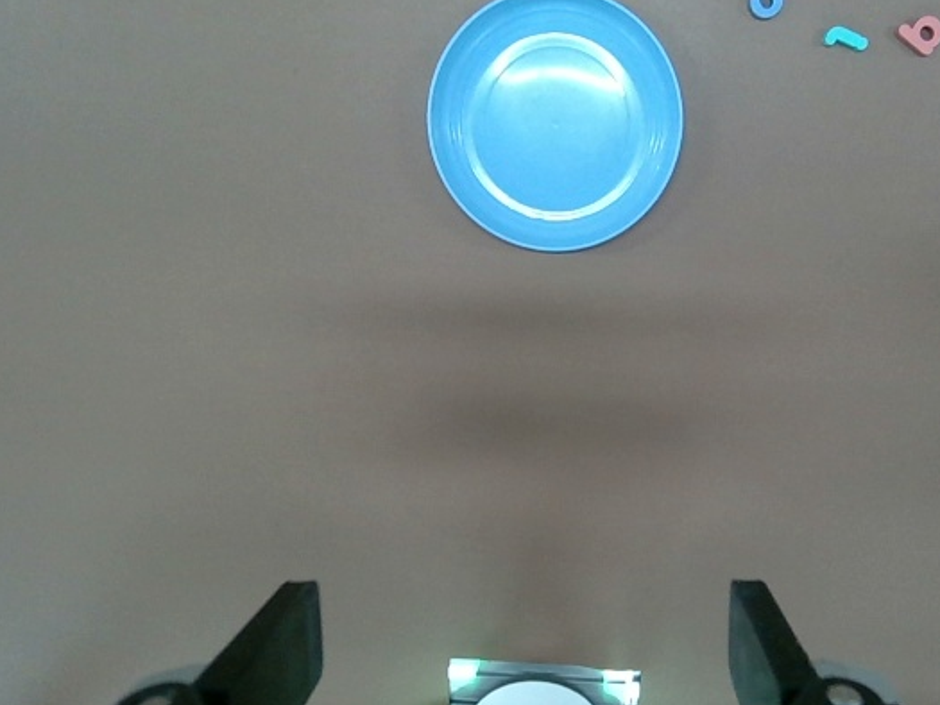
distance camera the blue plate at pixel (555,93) 54.7 centimeters.
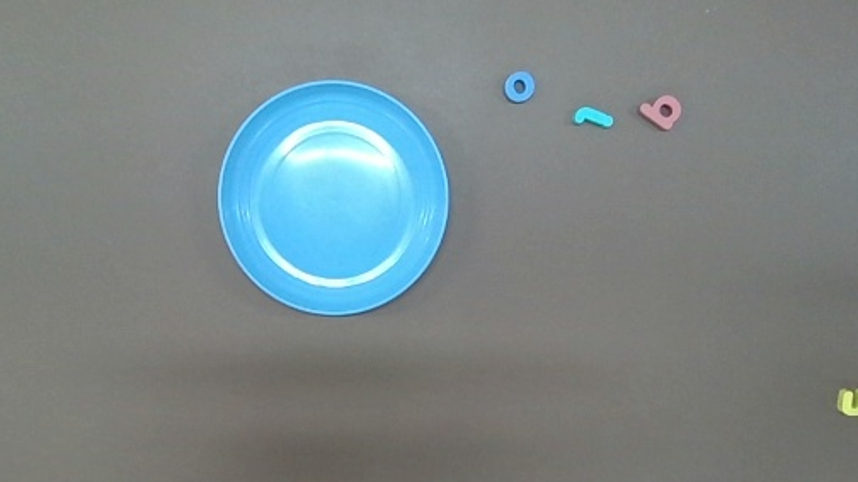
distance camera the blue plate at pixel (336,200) 58.2 centimeters.
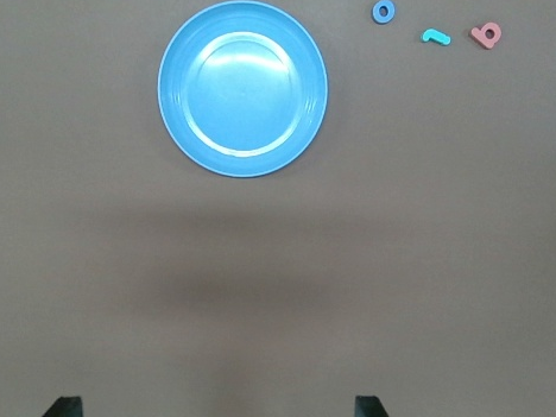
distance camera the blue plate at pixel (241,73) 54.6 centimeters.
